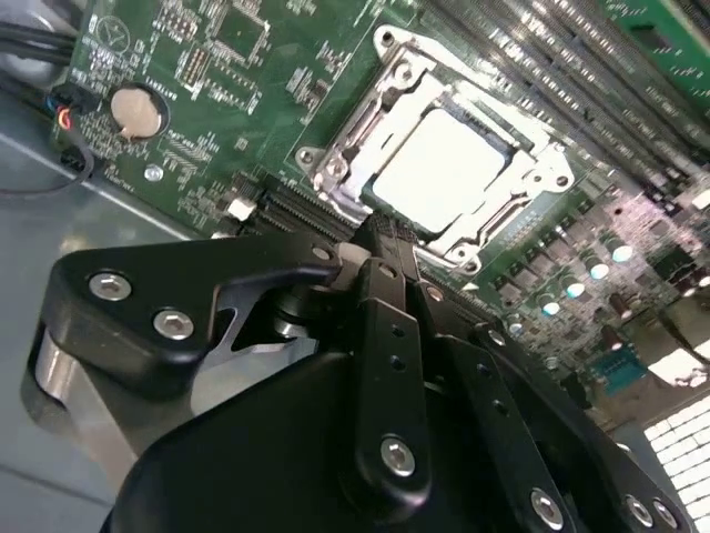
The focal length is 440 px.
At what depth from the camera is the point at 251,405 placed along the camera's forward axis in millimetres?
68

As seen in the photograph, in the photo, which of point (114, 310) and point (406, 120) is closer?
point (114, 310)

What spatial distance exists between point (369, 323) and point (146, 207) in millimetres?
155

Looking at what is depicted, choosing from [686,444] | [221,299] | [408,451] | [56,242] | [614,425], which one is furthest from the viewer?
[614,425]

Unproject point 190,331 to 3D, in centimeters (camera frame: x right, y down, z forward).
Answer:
(-2.6, 1.1, 7.0)

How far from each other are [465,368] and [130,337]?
0.206 ft

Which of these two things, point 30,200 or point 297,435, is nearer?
point 297,435

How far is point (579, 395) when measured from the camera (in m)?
0.241

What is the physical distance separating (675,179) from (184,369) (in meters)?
0.196

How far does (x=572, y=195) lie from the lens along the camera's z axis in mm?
190

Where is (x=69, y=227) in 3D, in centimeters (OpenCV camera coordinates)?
(-11.2, -1.5, 17.2)

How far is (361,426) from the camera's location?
0.064 meters

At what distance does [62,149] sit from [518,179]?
0.639 feet

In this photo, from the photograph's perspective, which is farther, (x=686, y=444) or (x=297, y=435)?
(x=686, y=444)

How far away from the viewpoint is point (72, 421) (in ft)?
0.243

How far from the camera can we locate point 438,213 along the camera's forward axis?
7.51 inches

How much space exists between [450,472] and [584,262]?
170 millimetres

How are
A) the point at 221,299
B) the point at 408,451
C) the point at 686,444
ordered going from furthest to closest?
the point at 686,444 → the point at 221,299 → the point at 408,451

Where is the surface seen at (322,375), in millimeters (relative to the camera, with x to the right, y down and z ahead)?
(-6, 20, 80)

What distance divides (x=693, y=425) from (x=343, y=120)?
21.2cm

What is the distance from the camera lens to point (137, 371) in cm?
6.6

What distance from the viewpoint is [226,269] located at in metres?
0.089

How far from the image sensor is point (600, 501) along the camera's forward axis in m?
0.079
